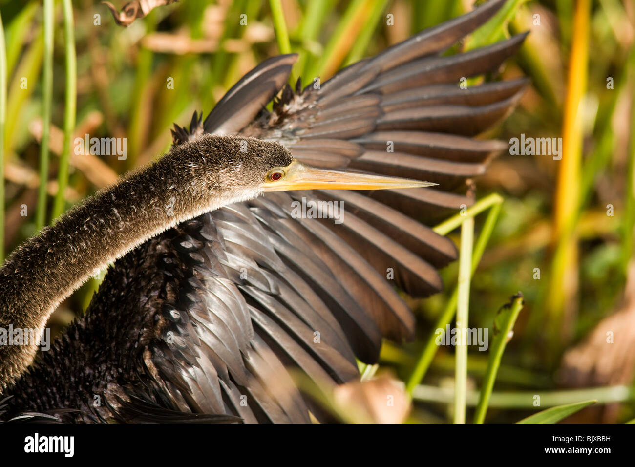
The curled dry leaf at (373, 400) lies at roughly 44.9 cm from the camera.
